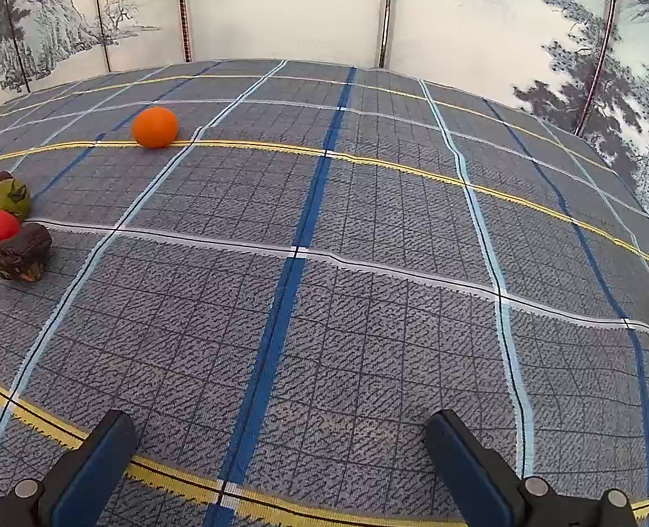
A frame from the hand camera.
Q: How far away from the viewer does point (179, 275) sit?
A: 14.6 centimeters
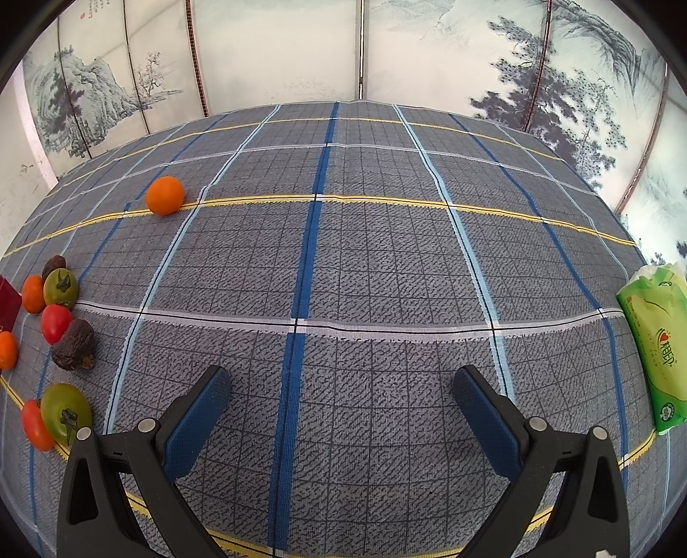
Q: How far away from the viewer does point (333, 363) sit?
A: 11.4 centimeters
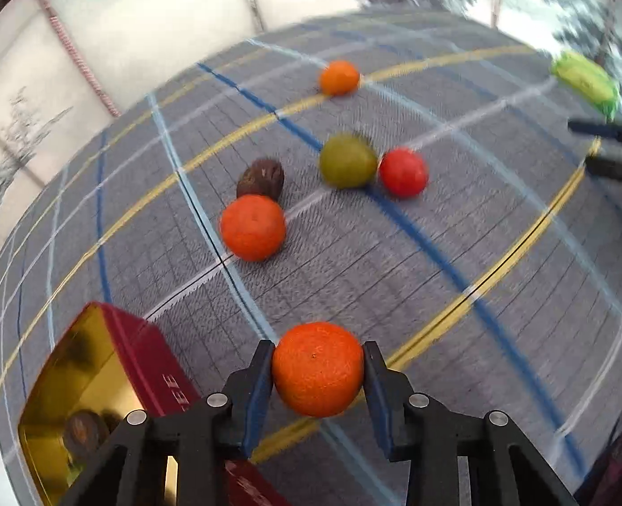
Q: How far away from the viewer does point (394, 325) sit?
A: 13.0 centimeters
